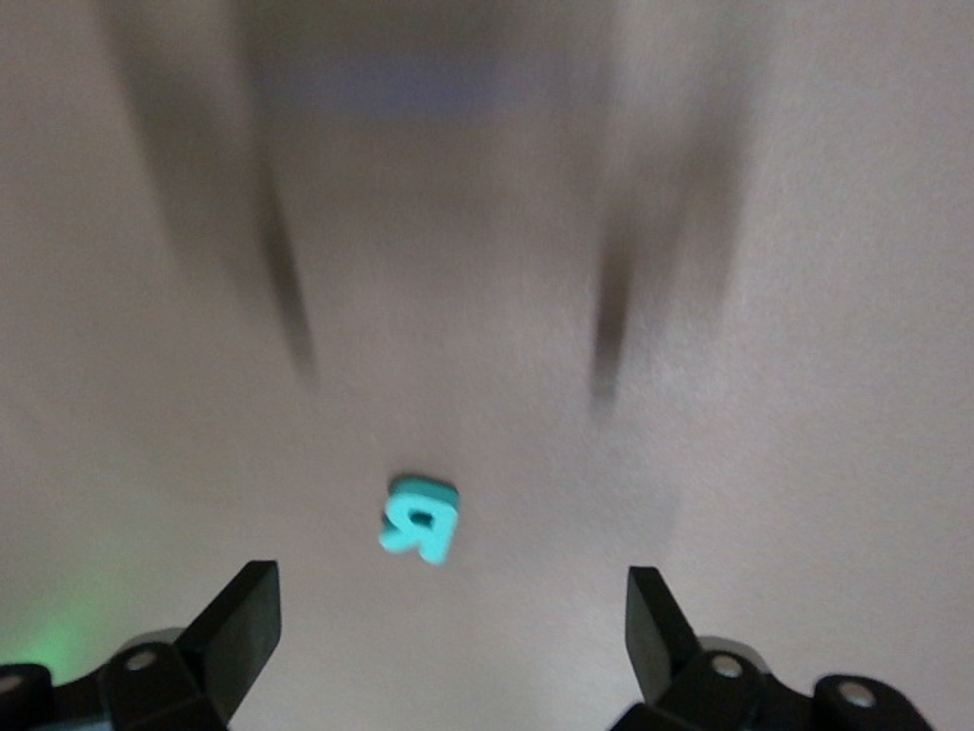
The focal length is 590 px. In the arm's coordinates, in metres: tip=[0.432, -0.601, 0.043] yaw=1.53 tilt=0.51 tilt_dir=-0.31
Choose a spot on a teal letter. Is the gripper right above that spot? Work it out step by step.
Teal letter: at (420, 506)
Going straight down, the gripper lands at: (483, 468)
Error right in the picture ≈ -0.022 m
Error up in the picture ≈ -0.015 m
Picture right, in the arm's axes = (cos(yaw), sin(yaw)) = (cos(1.53), sin(1.53)) = (0.041, 0.999)
Picture up, in the arm's axes = (-sin(yaw), cos(yaw)) = (-0.999, 0.041)
Move = error right × picture right + error up × picture up = -0.022 × (0.041, 0.999) + (-0.015) × (-0.999, 0.041) = (0.014, -0.023) m
Goal = tip + move = (0.432, -0.601) + (0.014, -0.023) = (0.446, -0.624) m
Distance to move = √(0.014² + (-0.023)²) = 0.027 m
Lined up (within 0.02 m)? 0.027 ≥ 0.02, so no
